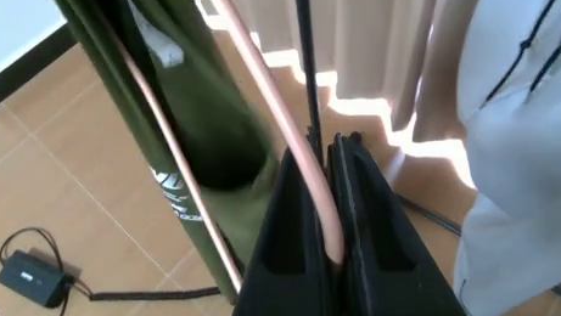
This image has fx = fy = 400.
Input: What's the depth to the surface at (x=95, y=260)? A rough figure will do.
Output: 1.19 m.
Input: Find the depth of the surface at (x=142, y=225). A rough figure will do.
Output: 1.21 m.
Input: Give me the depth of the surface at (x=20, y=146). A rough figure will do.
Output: 1.48 m.
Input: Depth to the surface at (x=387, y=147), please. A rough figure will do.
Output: 1.14 m.
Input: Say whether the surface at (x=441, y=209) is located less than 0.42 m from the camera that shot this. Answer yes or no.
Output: No.
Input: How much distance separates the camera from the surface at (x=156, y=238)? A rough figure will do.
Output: 1.18 m.
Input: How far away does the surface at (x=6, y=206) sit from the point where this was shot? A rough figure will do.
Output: 1.36 m.
